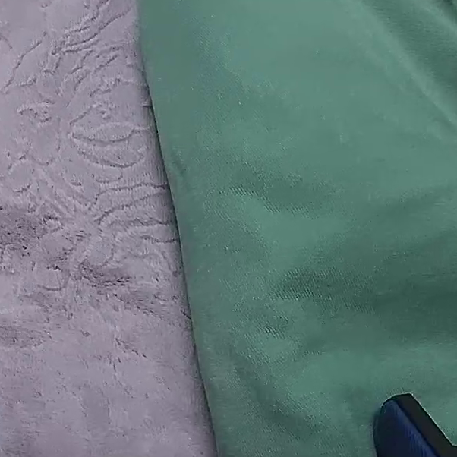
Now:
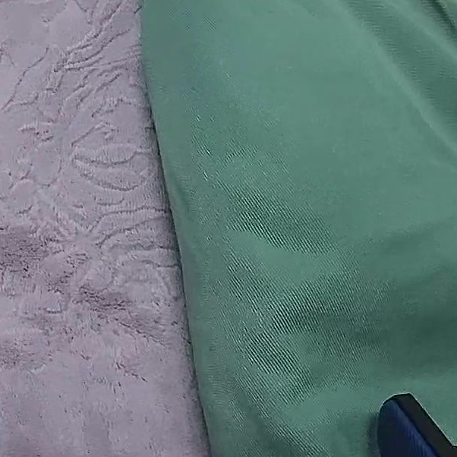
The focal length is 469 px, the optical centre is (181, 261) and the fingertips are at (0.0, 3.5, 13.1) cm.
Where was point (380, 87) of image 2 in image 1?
[378, 60]
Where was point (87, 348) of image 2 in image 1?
[87, 324]
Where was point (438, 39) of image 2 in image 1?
[435, 13]
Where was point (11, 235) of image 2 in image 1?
[9, 214]
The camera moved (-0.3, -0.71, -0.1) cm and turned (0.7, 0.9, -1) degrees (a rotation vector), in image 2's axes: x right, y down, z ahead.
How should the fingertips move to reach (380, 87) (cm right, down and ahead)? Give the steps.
Same point in image 1: (378, 60)
Lens distortion: too large to triangulate
Depth by eye ≈ 14.5 cm
Right of the camera ≈ 6.9 cm
Down from the camera ≈ -6.1 cm
From the fingertips = (right, down, depth) - fingertips = (6.9, -6.1, 14.5) - (0.0, 3.5, 13.1) = (6.9, -9.6, 1.4) cm
Would the fingertips close on that exact spot? no
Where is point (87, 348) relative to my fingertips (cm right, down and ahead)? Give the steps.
Same point in image 1: (87, 324)
Lens distortion: small
Corrected for the turn = (87, 324) rotated by (-0.7, -0.9, 1) degrees = (78, 328)
Shift in y = 328 - 348 = -20 px
Pixels from centre = 328 - 261 = 67 px
Depth = (focal length × move down - pixels from centre × move ahead) / shift = (469 × (-0.71) - 67 × (-0.1)) / (-20) = (-332.99 - (-6.7)) / (-20) = -326.29 / (-20) = 16.3 cm
Right of the camera ≈ -3.4 cm
Down from the camera ≈ 3.1 cm
From the fingertips = (right, down, depth) - fingertips = (-3.4, 3.1, 16.3) - (0.0, 3.5, 13.1) = (-3.4, -0.4, 3.2) cm
Would the fingertips close on that exact spot? no
